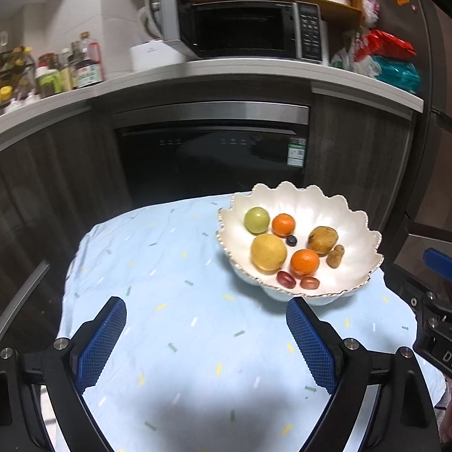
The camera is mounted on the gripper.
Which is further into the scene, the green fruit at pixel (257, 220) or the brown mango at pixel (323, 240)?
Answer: The green fruit
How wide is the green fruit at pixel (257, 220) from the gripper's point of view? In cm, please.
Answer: 4.8 centimetres
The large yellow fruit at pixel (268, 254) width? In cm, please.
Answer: 5.7 centimetres
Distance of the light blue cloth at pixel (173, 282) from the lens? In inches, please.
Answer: 13.5 inches
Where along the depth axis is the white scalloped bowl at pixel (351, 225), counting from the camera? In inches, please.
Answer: 13.9 inches
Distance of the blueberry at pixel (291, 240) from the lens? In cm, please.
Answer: 37.2 centimetres
